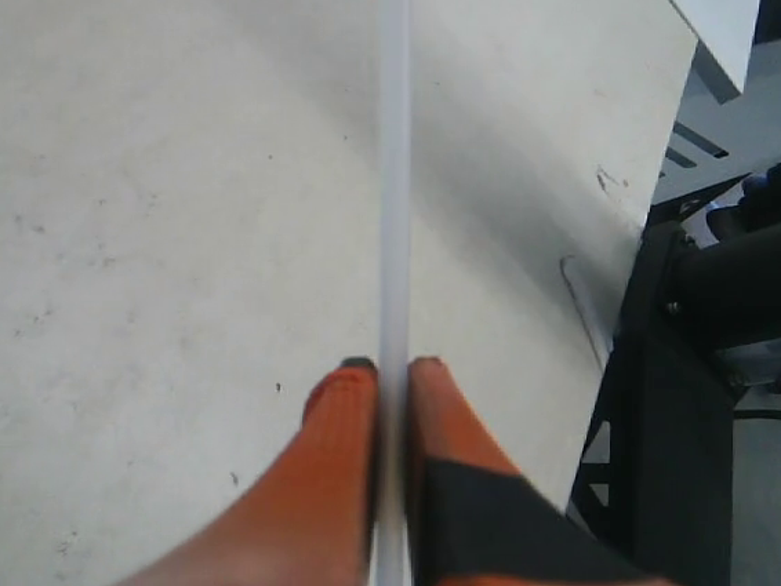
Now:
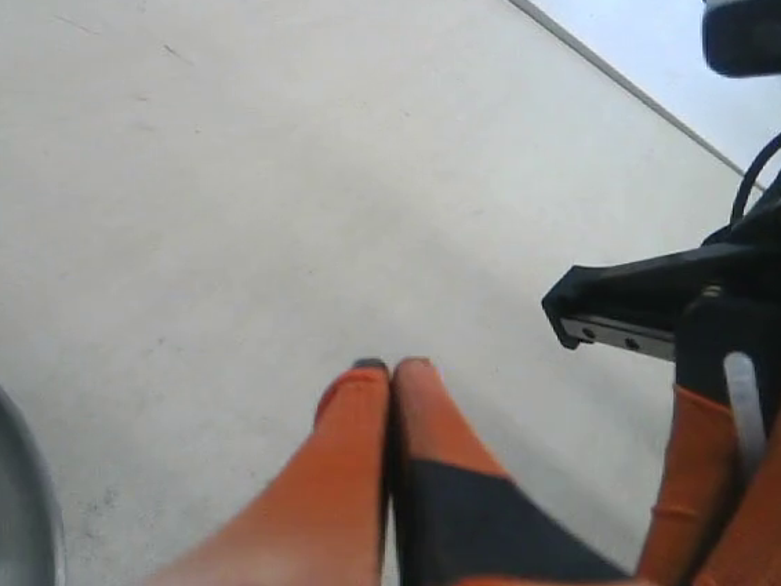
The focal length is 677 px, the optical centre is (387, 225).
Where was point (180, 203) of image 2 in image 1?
out of view
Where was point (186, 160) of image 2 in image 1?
out of view
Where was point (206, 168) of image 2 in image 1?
out of view
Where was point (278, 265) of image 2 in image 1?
out of view
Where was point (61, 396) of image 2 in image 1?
out of view
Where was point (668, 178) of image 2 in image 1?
out of view
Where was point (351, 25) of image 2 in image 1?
out of view
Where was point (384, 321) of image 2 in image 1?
[215, 65]
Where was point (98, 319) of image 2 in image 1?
out of view
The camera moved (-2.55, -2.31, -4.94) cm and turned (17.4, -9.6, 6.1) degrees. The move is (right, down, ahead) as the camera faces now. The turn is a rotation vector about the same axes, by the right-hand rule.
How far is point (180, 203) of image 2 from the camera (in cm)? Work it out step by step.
Match in image 1: out of view, so can't triangulate
Depth ≈ 37.2 cm
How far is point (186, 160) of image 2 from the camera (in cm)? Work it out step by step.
Match in image 1: out of view, so can't triangulate
Depth ≈ 39.4 cm
